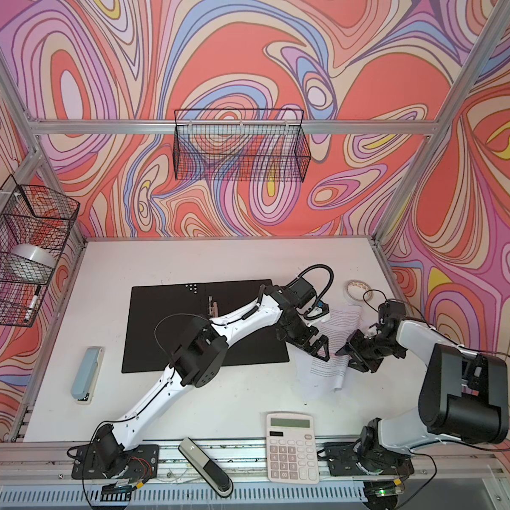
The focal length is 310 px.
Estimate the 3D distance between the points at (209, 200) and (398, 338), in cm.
76.0
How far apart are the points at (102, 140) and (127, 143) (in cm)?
7.8
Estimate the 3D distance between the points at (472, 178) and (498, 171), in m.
0.074
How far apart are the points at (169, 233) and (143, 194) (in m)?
0.201
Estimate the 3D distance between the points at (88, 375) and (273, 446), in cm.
50.5
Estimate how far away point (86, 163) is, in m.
1.025
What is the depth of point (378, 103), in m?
0.914
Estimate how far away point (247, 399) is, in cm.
85.3
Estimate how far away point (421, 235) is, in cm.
102.5
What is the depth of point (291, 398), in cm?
85.4
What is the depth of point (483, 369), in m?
0.489
